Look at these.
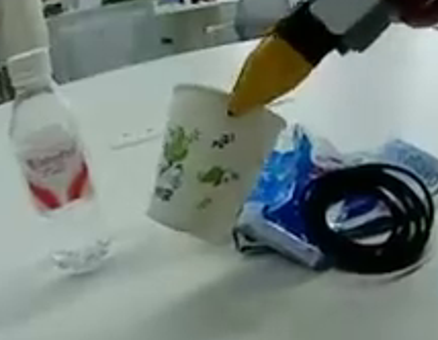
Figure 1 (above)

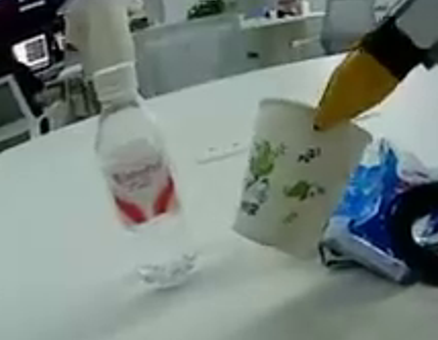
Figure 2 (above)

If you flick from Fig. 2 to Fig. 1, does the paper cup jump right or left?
left
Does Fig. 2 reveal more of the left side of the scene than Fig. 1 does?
yes
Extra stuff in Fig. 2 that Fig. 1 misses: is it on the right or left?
left
